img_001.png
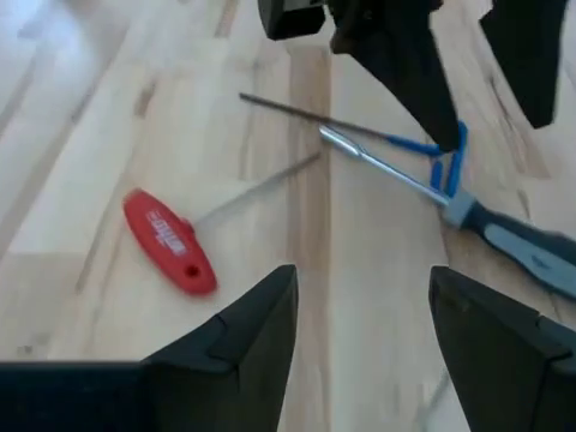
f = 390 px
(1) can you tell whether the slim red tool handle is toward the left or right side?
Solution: left
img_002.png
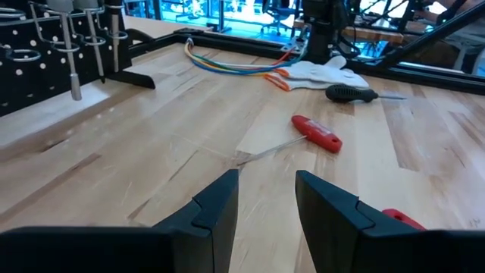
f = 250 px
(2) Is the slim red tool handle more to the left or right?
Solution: right
